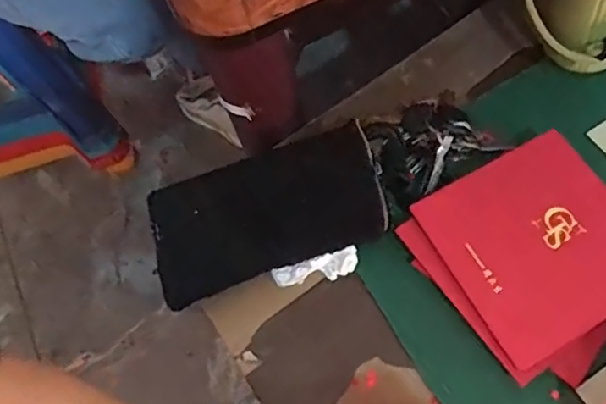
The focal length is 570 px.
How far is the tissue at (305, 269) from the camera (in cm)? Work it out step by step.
Edge pixels: (275, 283), (358, 257)
Physical size ≈ 6.9 cm
Size in the image = sqrt((358 - 275)^2 + (283 - 257)^2) = 87 px
Depth = focal length * physical size / size in the image = 570 * 6.9 / 87 = 45.2 cm
